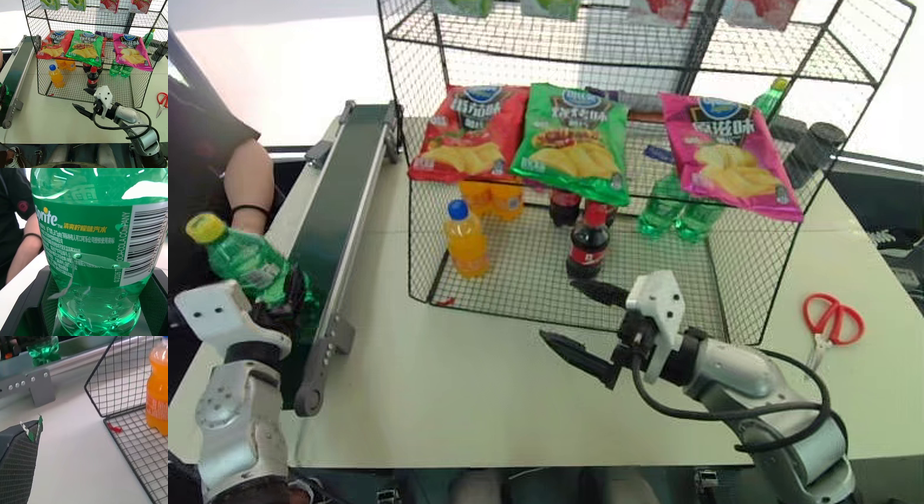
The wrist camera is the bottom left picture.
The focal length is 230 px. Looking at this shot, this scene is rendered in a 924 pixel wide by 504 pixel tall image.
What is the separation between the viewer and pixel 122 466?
0.303 metres

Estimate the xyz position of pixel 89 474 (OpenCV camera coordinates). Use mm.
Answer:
(8, 71, 302)

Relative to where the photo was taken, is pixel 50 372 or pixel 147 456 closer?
pixel 147 456

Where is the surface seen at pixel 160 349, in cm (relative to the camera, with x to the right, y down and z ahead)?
(9.5, -8.7, 27.3)

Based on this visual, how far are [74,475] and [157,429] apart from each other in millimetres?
143

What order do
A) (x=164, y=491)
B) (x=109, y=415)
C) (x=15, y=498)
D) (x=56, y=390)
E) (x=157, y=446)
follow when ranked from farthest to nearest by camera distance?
(x=56, y=390)
(x=109, y=415)
(x=157, y=446)
(x=164, y=491)
(x=15, y=498)

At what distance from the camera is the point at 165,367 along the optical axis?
0.271 meters

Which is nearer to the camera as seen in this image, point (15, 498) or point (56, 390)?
point (15, 498)

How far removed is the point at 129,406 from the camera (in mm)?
400

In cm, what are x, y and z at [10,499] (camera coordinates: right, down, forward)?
(-2.2, 2.4, 7.0)

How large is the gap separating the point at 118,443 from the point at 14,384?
0.666 ft

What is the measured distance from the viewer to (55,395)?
1.525ft

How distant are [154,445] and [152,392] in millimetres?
77

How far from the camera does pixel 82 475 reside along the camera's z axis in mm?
302

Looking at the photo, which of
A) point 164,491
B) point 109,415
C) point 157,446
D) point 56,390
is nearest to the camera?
point 164,491

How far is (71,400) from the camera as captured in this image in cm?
44.2

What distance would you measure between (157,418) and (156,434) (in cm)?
3.2

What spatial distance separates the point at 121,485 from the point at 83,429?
4.82 inches

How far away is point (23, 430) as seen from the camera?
0.282 ft

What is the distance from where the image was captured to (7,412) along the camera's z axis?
439 millimetres

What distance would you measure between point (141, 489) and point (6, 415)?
28.0 cm

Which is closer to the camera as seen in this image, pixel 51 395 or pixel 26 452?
pixel 26 452

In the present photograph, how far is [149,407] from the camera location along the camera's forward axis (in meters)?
0.323
